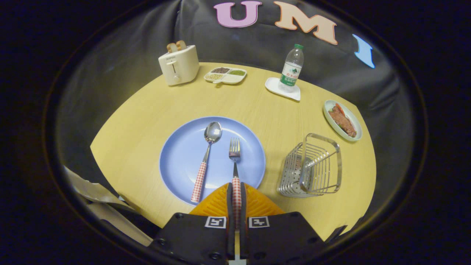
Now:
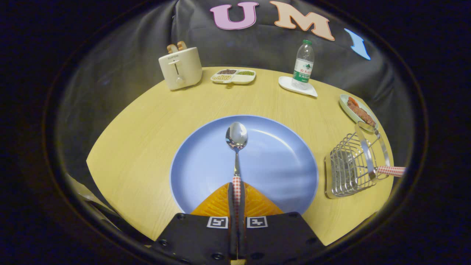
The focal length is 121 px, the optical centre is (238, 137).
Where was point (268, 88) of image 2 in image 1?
[253, 89]
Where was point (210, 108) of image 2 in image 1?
[197, 106]
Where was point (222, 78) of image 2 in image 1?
[213, 78]
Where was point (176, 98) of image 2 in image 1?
[172, 95]
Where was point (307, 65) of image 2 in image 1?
[294, 70]
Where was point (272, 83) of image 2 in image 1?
[260, 84]
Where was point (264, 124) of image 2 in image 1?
[234, 125]
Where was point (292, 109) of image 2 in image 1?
[268, 112]
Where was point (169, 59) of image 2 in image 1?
[167, 60]
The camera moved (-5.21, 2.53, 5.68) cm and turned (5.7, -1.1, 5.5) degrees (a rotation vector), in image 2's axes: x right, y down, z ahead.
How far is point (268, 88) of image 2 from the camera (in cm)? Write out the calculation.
In image 1: (253, 89)
Lens distortion: too large to triangulate
Depth ≈ 35.3 cm
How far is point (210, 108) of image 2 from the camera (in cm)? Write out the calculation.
In image 1: (197, 106)
Lens distortion: too large to triangulate
Depth ≈ 29.0 cm
